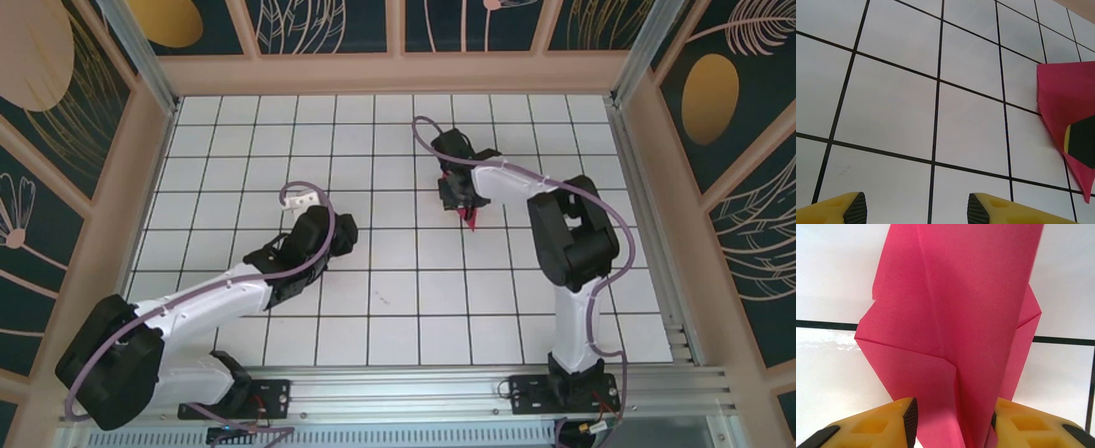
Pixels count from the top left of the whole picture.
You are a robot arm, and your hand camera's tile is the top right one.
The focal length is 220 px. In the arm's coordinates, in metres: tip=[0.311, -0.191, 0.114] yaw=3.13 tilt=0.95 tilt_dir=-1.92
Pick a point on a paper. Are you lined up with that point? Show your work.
Paper: pixel (1064, 109)
Going straight down, the gripper lands at: (862, 210)
Gap right in the image ≈ 0.289 m
Gap up in the image ≈ 0.143 m
Image right, in the arm's axes = (cos(yaw), sin(yaw)) = (cos(3.13), sin(3.13)) = (-1.000, 0.012)
Image up, in the arm's axes = (-sin(yaw), cos(yaw)) = (-0.012, -1.000)
Move = gap right · image right + gap up · image up = 0.289 · (-1.000, 0.012) + 0.143 · (-0.012, -1.000) = (-0.291, -0.140) m
Target = tip + move = (0.311, -0.191) + (-0.291, -0.140) = (0.020, -0.331) m
Length of the move = √((-0.291)² + (-0.140)²) = 0.323 m
Lined up (within 0.02 m)? 0.323 ≥ 0.02, so no
